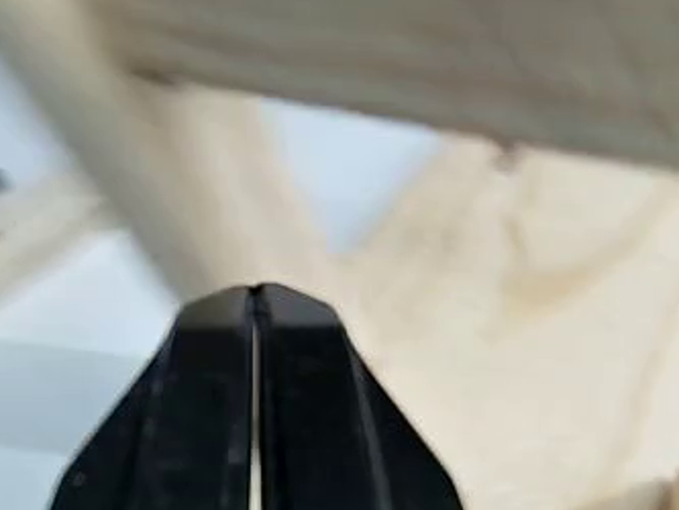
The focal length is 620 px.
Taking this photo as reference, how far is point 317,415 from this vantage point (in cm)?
6.4

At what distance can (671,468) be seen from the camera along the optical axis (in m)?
0.170

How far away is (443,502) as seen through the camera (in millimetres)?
62

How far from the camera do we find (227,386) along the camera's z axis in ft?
0.217

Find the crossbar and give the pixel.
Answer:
(496, 7)

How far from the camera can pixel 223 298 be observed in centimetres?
8.3
